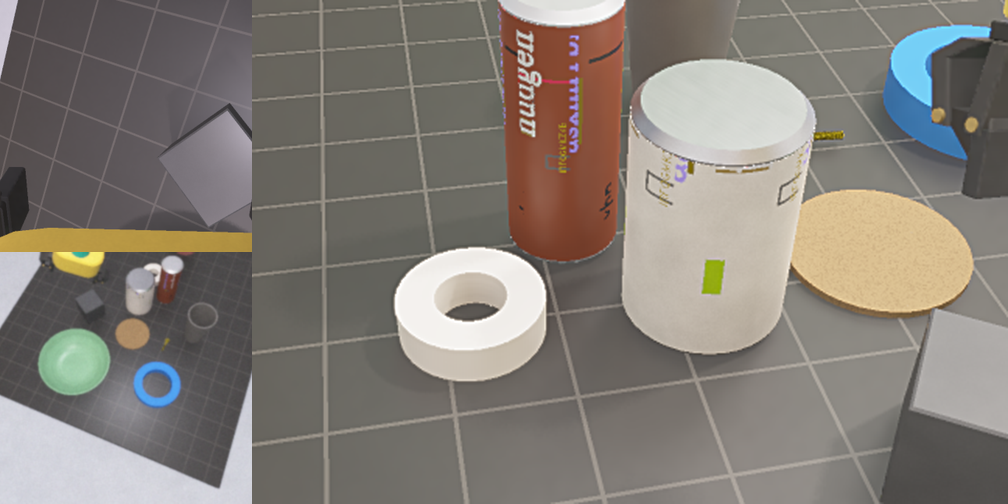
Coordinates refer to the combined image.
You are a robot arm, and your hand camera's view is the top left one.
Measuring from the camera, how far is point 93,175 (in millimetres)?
308

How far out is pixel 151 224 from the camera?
29.7cm

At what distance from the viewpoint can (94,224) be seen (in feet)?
1.031

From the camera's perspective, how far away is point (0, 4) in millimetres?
1075

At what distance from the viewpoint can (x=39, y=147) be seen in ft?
1.058

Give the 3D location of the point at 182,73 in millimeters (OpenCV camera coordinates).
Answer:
(45, -42, 272)

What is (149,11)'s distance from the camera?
274 millimetres

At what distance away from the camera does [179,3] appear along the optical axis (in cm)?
26.6

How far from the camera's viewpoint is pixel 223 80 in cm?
26.4

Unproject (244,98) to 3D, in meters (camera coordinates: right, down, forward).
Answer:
(0.090, -0.021, 0.260)
